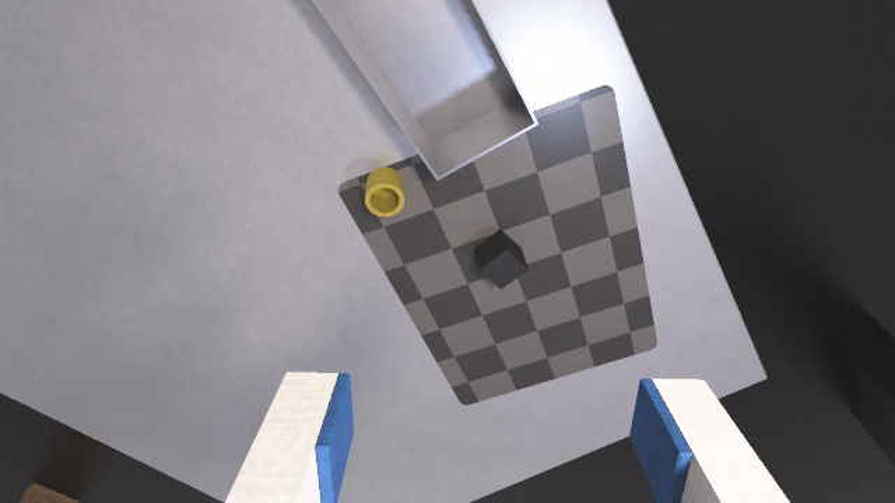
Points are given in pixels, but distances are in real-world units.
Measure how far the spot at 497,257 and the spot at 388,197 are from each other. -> 12.8 cm
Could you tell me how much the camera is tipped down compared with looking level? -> 52°
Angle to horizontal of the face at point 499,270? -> 0°
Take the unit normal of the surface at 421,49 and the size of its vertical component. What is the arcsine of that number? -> 90°
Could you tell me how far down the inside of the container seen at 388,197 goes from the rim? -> 2.7 cm
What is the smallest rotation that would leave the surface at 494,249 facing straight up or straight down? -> 89°
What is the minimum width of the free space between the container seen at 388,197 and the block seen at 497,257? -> 11.0 cm
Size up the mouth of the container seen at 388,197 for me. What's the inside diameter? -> 2.8 cm
